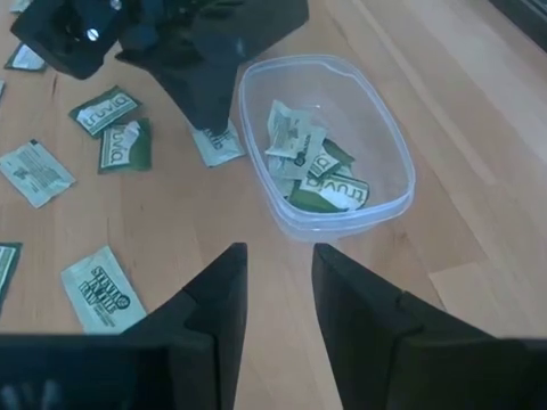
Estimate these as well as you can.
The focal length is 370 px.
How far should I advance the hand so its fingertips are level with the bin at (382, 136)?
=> ~6.8 inches
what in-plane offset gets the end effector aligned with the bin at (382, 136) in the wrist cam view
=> 3.5 inches right / 0.3 inches up
